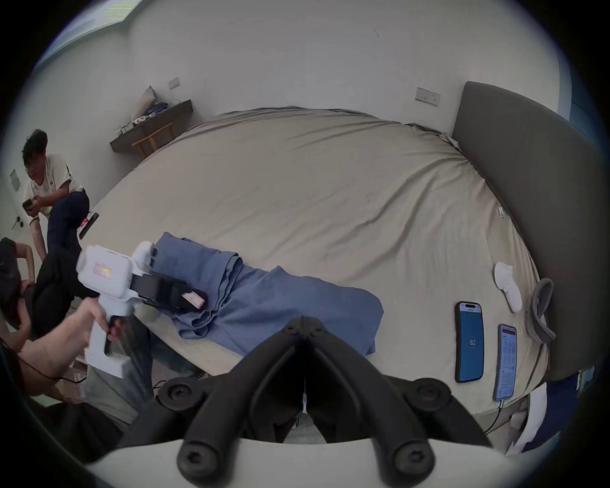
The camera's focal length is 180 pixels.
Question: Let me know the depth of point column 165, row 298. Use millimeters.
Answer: Around 219 mm

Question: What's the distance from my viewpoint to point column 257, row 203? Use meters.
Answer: Around 0.424 m

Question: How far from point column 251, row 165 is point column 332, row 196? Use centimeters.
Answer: Around 30.6 cm

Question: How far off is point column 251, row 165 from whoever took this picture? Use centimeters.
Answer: Around 54.7 cm

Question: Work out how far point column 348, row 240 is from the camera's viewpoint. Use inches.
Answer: Around 13.6 in

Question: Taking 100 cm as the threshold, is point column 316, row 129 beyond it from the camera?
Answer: Nope

